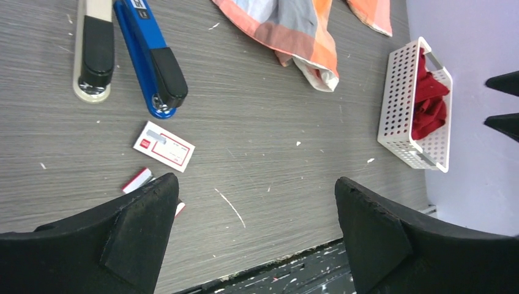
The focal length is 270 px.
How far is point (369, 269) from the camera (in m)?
0.101
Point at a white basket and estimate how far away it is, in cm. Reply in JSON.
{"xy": [424, 153], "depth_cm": 60.0}
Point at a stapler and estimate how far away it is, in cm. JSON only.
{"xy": [163, 84], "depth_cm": 28.9}
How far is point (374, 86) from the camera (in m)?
0.656
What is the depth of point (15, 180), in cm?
25.7
